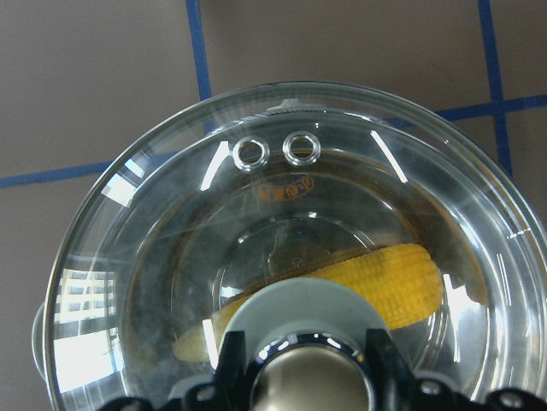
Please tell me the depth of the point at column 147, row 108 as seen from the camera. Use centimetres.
33.9
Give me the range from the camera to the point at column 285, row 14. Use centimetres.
33.1
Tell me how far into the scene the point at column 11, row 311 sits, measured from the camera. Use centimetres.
34.9
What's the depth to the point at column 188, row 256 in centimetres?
24.3
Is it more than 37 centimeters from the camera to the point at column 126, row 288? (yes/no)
No.
